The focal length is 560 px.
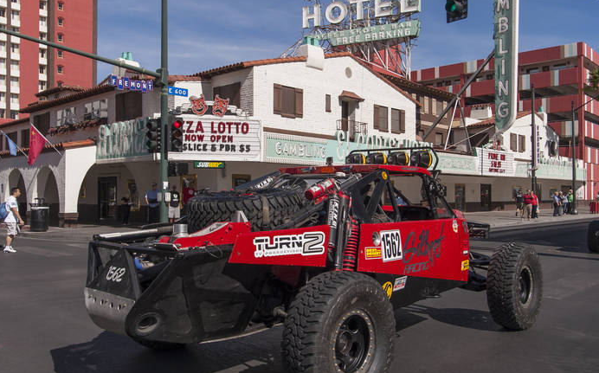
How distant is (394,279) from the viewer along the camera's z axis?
497cm

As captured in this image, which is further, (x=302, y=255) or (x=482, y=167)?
(x=482, y=167)

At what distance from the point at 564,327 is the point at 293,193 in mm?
3918

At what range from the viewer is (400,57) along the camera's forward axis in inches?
1758

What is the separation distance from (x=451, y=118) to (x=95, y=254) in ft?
117

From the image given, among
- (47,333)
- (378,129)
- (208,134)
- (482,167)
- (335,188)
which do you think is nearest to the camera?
(335,188)

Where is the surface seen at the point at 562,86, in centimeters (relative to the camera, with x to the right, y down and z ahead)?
(2840, -1087, 5962)

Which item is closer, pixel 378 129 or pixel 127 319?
pixel 127 319

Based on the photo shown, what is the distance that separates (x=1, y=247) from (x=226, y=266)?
47.7ft

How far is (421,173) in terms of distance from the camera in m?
5.98

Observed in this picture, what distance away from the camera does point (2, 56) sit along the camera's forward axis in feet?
245

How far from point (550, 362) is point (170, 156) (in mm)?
19884

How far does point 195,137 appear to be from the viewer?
73.6 feet

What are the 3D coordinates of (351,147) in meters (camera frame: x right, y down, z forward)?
(2.57, -1.95, 27.69)

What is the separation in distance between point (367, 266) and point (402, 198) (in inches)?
68.8

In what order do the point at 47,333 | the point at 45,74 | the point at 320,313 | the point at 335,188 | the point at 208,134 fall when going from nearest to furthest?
1. the point at 320,313
2. the point at 335,188
3. the point at 47,333
4. the point at 208,134
5. the point at 45,74

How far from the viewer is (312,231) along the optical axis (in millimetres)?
4258

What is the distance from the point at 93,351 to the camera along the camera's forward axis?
5.55 metres

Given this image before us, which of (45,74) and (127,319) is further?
(45,74)

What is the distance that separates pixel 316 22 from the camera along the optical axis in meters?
46.2

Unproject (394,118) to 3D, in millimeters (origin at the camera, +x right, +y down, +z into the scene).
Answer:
(5415, -3915, 31661)

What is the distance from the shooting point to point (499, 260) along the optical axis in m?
6.01

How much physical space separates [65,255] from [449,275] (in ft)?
37.4
